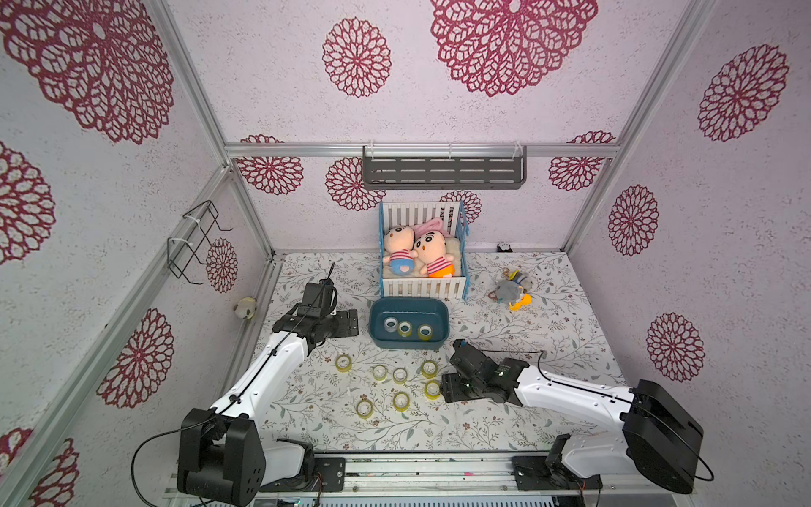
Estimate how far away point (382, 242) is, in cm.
106.8
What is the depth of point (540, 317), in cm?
105.4
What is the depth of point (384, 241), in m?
1.09
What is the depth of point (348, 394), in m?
0.89
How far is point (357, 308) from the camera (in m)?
1.07
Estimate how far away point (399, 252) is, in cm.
106.5
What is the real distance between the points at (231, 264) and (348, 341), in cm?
46.3
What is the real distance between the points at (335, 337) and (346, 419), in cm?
24.6
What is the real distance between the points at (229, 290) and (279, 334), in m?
0.57
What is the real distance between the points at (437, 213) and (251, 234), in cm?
69.5
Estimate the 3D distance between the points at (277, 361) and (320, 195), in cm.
72.2
